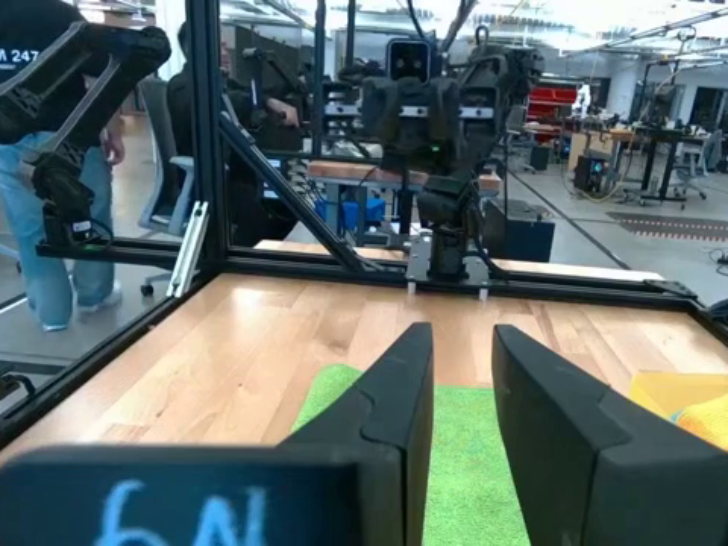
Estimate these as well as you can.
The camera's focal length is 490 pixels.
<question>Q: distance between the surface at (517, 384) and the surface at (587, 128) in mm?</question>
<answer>I get 5333 mm.</answer>
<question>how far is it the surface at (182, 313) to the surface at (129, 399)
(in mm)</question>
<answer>About 186 mm, straight-line.</answer>
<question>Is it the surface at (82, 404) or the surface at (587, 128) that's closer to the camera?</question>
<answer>The surface at (82, 404) is closest.</answer>
